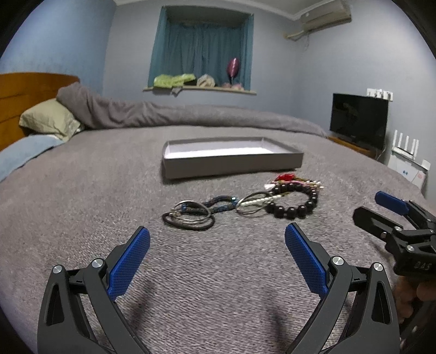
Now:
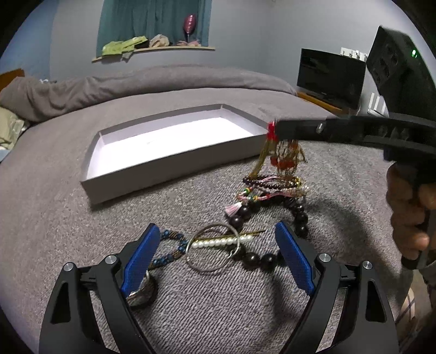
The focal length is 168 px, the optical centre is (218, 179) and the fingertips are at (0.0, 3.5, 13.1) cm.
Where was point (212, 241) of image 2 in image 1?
[254, 200]
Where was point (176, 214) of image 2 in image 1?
[230, 189]
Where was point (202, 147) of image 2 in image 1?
[250, 154]
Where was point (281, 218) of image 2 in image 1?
[300, 197]
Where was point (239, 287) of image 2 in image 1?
[271, 225]
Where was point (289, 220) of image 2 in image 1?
[305, 198]
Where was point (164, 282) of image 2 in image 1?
[220, 219]
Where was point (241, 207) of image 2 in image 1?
[274, 187]
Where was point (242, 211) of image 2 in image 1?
[275, 189]
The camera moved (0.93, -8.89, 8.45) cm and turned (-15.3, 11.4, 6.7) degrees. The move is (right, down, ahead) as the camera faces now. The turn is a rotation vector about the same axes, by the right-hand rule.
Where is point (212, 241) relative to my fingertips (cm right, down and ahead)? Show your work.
Match in image 1: (254, 200)
Lens distortion: small
With the camera's turn undone = (254, 200) rotated by (15.3, -11.4, -6.7) degrees = (220, 153)
Parallax in y = 153 − 241 = -88 px
Pixels from centre = 153 − 179 = -26 px
Depth = (focal length × move down − pixels from centre × move ahead) / parallax = (168 × (-8.89) − (-26) × 8.45) / (-88) = (-1493.52 − (-219.7)) / (-88) = -1273.82 / (-88) = 14.5 cm
Right of the camera ≈ -0.6 cm
Down from the camera ≈ 5.5 cm
From the fingertips = (right, down, depth) − fingertips = (-0.6, 5.5, 14.5) − (0.0, 3.5, 13.1) = (-0.6, 2.0, 1.4) cm
Between the fingers? no
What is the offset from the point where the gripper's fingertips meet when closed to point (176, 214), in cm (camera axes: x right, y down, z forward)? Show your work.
Match in image 1: (230, 189)
Lens distortion: small
With the camera's turn undone = (230, 189) rotated by (15.3, -11.4, -6.7) degrees = (195, 144)
Parallax in y = 144 − 214 = -70 px
Pixels from centre = 144 − 179 = -35 px
Depth = (focal length × move down − pixels from centre × move ahead) / parallax = (168 × (-8.89) − (-35) × 8.45) / (-70) = (-1493.52 − (-295.75)) / (-70) = -1197.77 / (-70) = 17.1 cm
Right of the camera ≈ -4.4 cm
Down from the camera ≈ 3.6 cm
From the fingertips = (right, down, depth) − fingertips = (-4.4, 3.6, 17.1) − (0.0, 3.5, 13.1) = (-4.4, 0.1, 4.0) cm
Between the fingers? no
